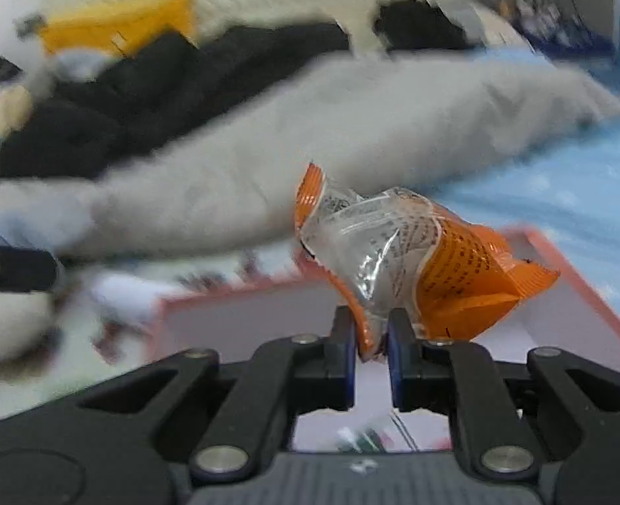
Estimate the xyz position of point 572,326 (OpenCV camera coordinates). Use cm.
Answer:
(21.2, 6.5, 35.5)

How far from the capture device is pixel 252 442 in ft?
0.21

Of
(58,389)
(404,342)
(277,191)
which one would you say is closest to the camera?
(404,342)

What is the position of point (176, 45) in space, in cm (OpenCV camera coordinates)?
(-27.6, -40.4, 88.9)

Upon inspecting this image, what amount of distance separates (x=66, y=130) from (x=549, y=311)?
783mm

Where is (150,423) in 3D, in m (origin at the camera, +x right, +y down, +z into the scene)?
(-0.024, 0.026, 0.067)

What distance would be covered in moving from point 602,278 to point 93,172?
0.73 meters

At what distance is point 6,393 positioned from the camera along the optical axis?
1.573 feet

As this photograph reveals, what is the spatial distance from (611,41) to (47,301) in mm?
1966

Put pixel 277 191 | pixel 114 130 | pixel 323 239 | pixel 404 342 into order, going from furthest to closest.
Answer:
pixel 114 130 > pixel 277 191 > pixel 323 239 > pixel 404 342

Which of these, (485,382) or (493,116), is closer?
(485,382)

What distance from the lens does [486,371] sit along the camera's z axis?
0.272 ft

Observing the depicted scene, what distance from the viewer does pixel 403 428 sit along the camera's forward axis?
0.39 metres

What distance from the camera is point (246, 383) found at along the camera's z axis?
0.08m

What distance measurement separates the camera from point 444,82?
0.72m

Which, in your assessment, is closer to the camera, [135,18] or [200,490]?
[200,490]

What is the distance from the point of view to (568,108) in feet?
2.31

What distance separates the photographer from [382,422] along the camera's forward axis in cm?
39.9

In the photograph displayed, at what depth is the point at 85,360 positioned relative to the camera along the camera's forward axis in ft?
1.70

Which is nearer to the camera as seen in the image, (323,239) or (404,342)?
(404,342)

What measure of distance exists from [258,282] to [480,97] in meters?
0.48

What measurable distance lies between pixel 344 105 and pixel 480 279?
2.174ft

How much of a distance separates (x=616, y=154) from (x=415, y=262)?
744 millimetres
